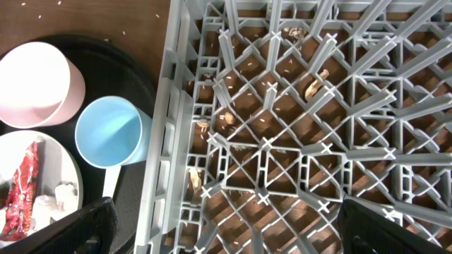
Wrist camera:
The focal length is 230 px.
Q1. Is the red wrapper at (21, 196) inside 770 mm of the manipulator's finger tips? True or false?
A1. true

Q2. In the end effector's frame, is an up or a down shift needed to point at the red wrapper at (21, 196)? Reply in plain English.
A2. To aim directly at the red wrapper at (21, 196), the end effector must shift, in its own frame, down.

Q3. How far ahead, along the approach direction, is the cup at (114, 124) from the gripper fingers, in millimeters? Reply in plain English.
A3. Moving straight along its axis, the tool tip reaches the level of the cup at (114, 124) after 193 mm.

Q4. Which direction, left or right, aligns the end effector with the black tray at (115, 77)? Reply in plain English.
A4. With respect to the fingers, the black tray at (115, 77) is located on the left.

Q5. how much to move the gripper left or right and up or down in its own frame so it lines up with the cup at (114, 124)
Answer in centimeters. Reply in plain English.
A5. Aligning the claw with the cup at (114, 124) in the gripper's frame takes 14.1 cm left and 4.7 cm down.

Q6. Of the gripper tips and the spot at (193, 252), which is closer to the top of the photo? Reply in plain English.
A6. The gripper tips are nearer the top of the photo than the spot at (193, 252).

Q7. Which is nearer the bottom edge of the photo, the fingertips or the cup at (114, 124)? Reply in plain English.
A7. The fingertips are closer to the bottom edge than the cup at (114, 124).

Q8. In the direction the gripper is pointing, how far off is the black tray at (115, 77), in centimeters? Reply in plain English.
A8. The axial distance from the jaws to the black tray at (115, 77) is 26.9 cm.

